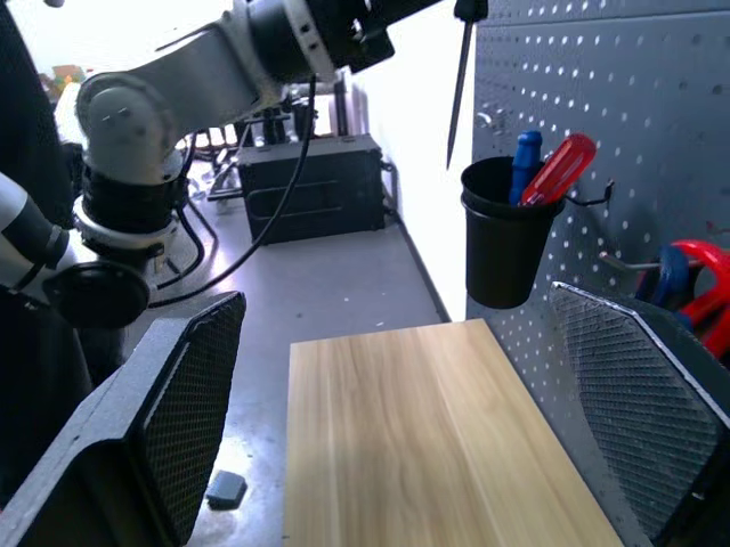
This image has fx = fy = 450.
Less than 4 inches from the camera: is that where pixel x=196, y=54 is?

no

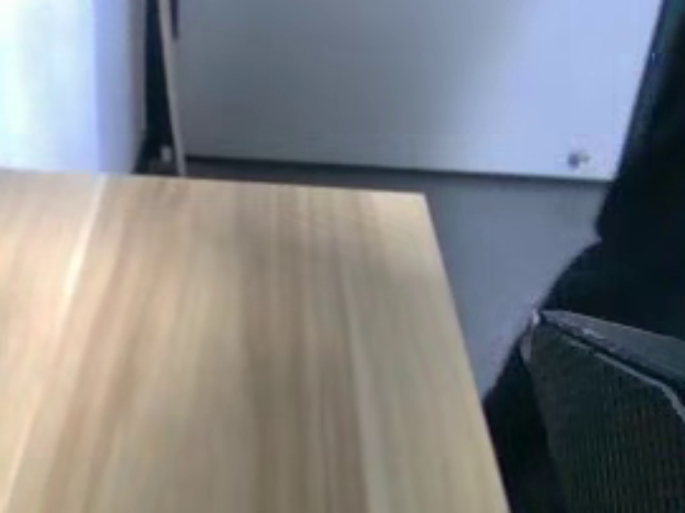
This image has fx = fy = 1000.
Less than 25 inches from the camera: is that where pixel x=200, y=483 is?

yes

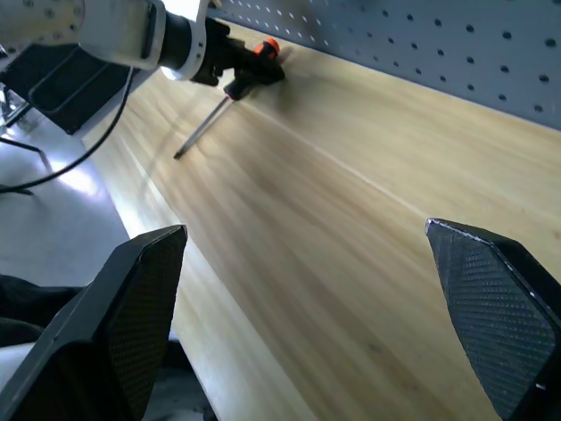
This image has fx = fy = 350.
Less than 3.8 inches from the camera: is that where pixel x=499, y=13 is?

no

